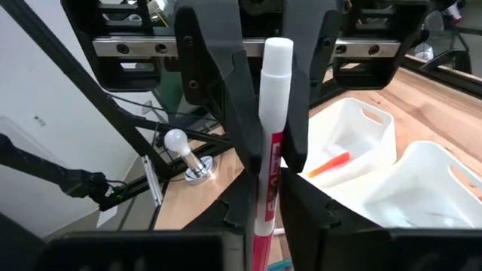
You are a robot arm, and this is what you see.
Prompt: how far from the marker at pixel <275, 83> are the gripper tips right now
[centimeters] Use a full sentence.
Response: Right now, the marker at pixel <275, 83> is 4.5 cm from the gripper tips.

